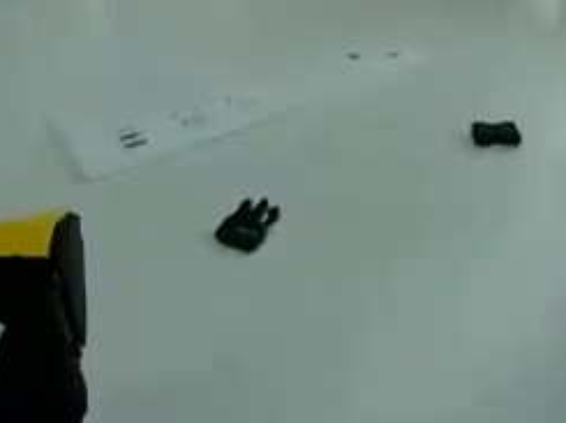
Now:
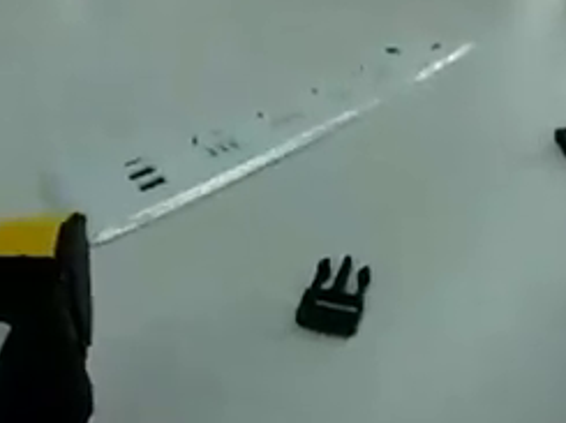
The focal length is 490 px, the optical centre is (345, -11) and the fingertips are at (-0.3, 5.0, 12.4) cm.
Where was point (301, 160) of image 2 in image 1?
[254, 132]
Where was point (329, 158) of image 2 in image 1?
[288, 136]
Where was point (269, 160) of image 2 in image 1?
[228, 131]
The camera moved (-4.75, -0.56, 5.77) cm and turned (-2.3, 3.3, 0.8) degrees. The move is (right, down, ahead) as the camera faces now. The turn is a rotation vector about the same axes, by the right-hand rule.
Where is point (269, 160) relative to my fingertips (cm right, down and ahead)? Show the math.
Match in image 1: (228, 131)
Lens distortion: small
With the camera's turn undone = (228, 131) rotated by (2.3, -3.3, -0.8) degrees = (201, 114)
Parallax in x = 201 - 269 = -68 px
Pixels from centre = 201 - 345 = -144 px
Depth = (focal length * move right - pixels from centre * move ahead) / parallax = (490 * (-4.75) - (-144) * 5.77) / (-68) = (-2327.5 - (-830.88)) / (-68) = -1496.62 / (-68) = 22.0 cm
Right of the camera ~ -3.6 cm
Down from the camera ~ 8.1 cm
Offset = (right, down, depth) - fingertips = (-3.6, 8.1, 22.0) - (-0.3, 5.0, 12.4) = (-3.3, 3.1, 9.6) cm
Would the fingertips close on that exact spot? no
